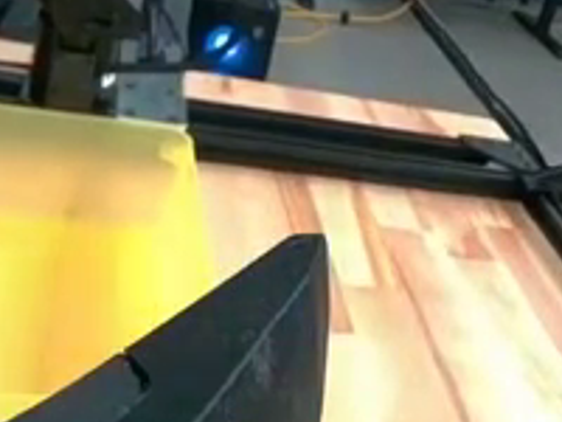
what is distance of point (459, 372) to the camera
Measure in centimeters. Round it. 53 cm.
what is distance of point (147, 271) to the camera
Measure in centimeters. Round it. 56 cm.
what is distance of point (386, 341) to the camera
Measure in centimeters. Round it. 55 cm.
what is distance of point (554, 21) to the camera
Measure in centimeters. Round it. 518 cm.
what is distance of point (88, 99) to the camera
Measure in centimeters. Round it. 66 cm.
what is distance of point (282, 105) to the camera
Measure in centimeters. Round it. 82 cm.
